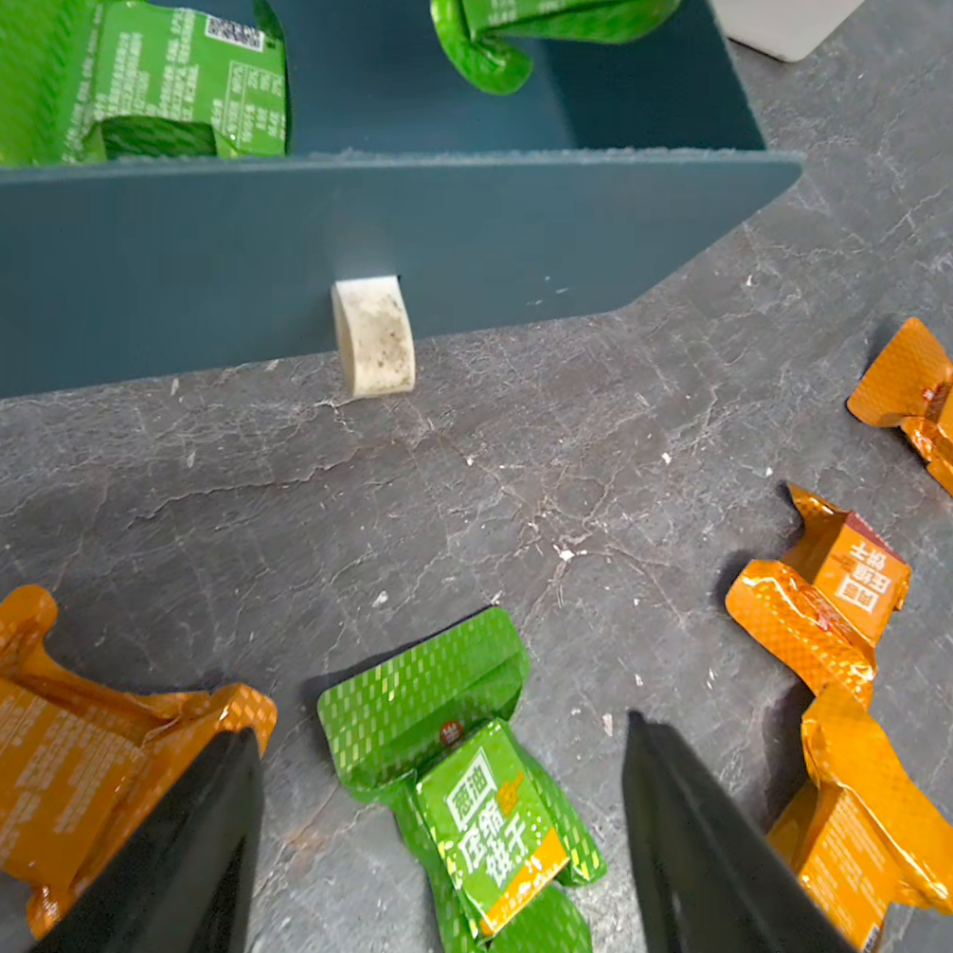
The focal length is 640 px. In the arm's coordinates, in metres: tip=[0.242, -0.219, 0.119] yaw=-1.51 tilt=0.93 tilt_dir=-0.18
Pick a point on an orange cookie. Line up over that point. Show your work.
Orange cookie: at (25, 764)
Where the gripper would land: (326, 746)
Gap right in the image ≈ -0.073 m
Gap up in the image ≈ -0.004 m
Image right, in the arm's axes = (cos(yaw), sin(yaw)) = (cos(-1.51), sin(-1.51)) = (0.061, -0.998)
Image up, in the arm's axes = (-sin(yaw), cos(yaw)) = (0.998, 0.061)
Move = gap right × image right + gap up × image up = -0.073 × (0.061, -0.998) + (-0.004) × (0.998, 0.061) = (-0.008, 0.073) m
New position = tip + move = (0.242, -0.219) + (-0.008, 0.073) = (0.234, -0.146) m
Distance to move = √((-0.008)² + 0.073²) = 0.073 m
Lined up already (within 0.02 m)? 0.073 ≥ 0.02, so no
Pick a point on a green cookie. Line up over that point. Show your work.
Green cookie: at (482, 803)
Where the gripper would land: (326, 746)
Gap right in the image ≈ 0.044 m
Gap up in the image ≈ -0.015 m
Image right, in the arm's axes = (cos(yaw), sin(yaw)) = (cos(-1.51), sin(-1.51)) = (0.061, -0.998)
Image up, in the arm's axes = (-sin(yaw), cos(yaw)) = (0.998, 0.061)
Move = gap right × image right + gap up × image up = 0.044 × (0.061, -0.998) + (-0.015) × (0.998, 0.061) = (-0.012, -0.045) m
New position = tip + move = (0.242, -0.219) + (-0.012, -0.045) = (0.230, -0.264) m
Distance to move = √((-0.012)² + (-0.045)²) = 0.047 m
Lined up already (within 0.02 m)? 0.047 ≥ 0.02, so no
